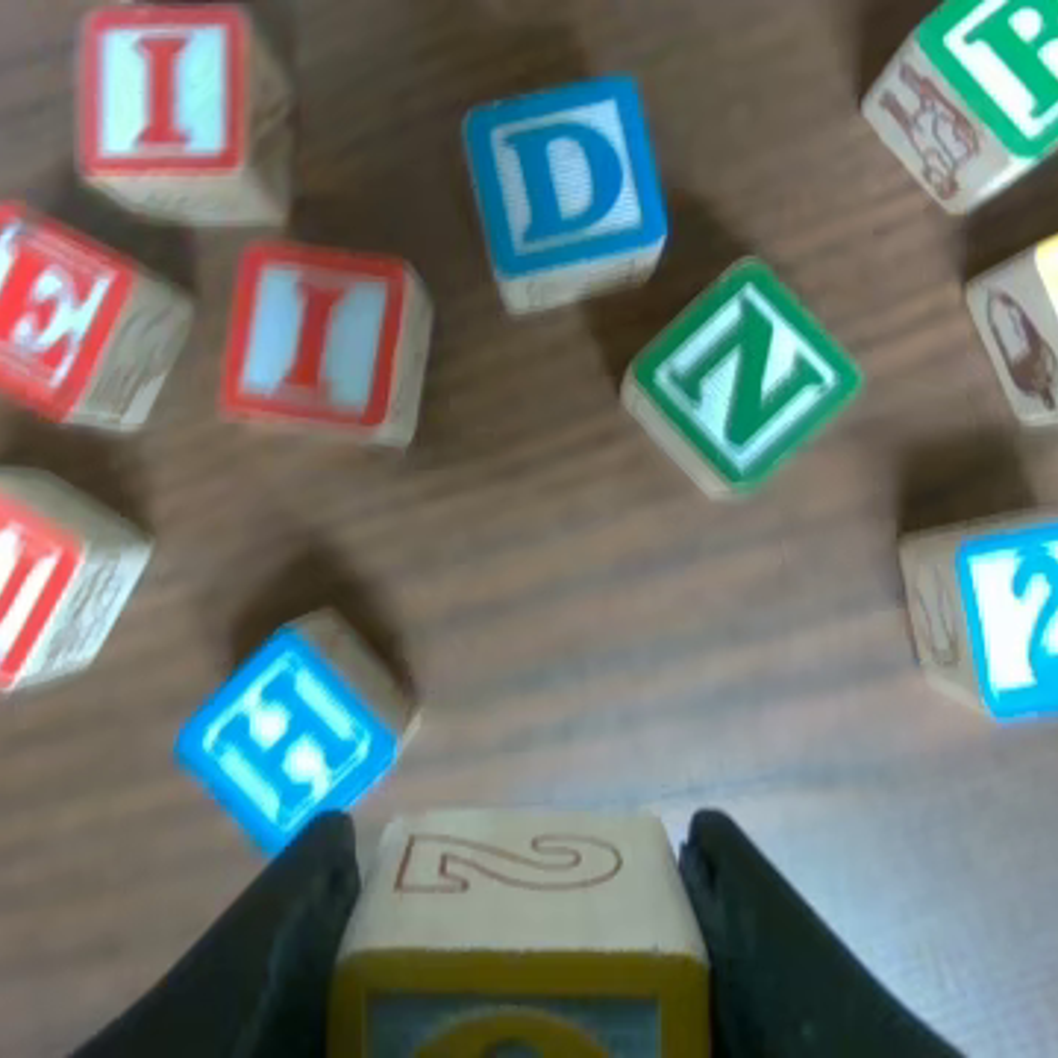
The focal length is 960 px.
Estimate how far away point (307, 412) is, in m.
0.165
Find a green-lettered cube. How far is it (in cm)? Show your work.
Pixel: (742, 380)
Opposite edges: (678, 321), (803, 446)
Size in the image = sqrt((803 - 678)**2 + (446 - 321)**2) = 177 px
True size ~ 3.0 cm
Depth = focal length * true size / size in the image = 960 * 3.0 / 177 = 16.3 cm
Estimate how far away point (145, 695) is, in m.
0.199
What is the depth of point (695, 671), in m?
0.193
